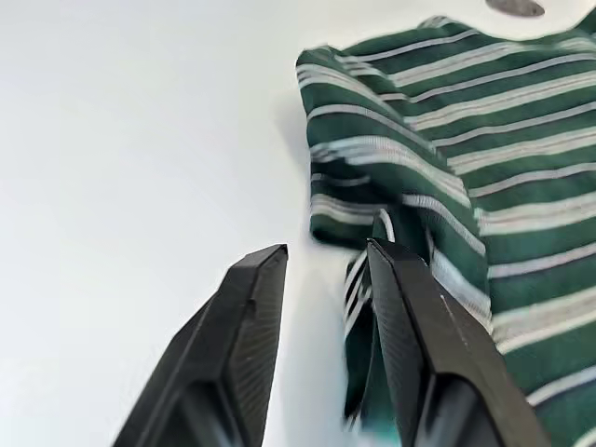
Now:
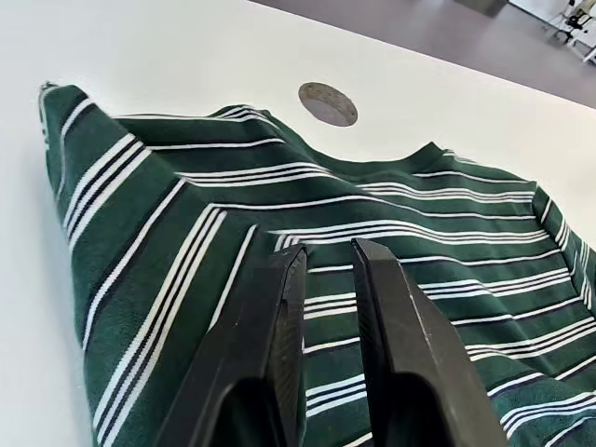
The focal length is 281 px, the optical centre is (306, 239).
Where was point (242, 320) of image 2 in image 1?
on the gripper
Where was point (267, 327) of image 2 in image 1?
on the gripper
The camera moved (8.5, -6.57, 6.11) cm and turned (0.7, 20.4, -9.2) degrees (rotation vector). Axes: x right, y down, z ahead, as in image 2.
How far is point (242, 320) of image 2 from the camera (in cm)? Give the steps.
Match in image 1: it moves with the camera, so can't triangulate
Depth ≈ 6.2 cm
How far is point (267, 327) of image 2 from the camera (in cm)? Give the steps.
Match in image 1: it moves with the camera, so can't triangulate
Depth ≈ 6.0 cm
